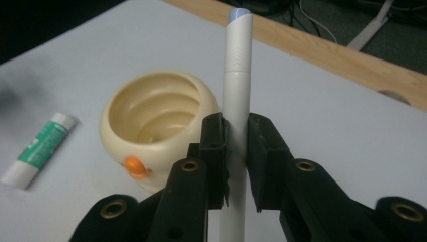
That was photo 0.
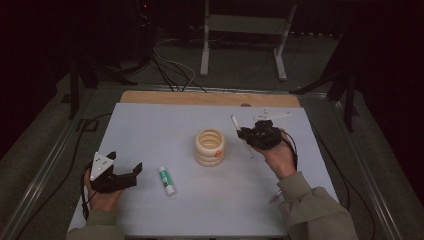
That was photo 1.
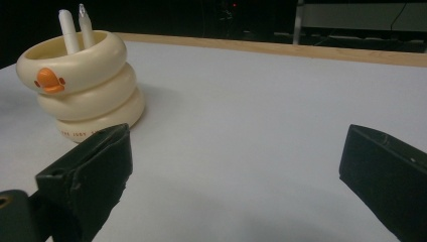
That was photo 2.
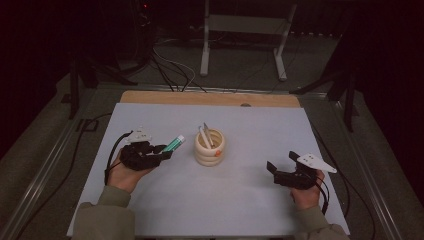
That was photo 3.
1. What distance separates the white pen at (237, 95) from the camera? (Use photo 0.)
Around 8.7 centimeters.
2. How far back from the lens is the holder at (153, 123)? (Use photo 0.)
Approximately 24.8 centimeters.
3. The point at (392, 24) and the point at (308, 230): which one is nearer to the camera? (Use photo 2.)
The point at (308, 230).
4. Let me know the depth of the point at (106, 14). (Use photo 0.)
Looks like 48.1 centimeters.
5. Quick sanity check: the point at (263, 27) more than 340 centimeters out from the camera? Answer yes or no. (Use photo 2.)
No
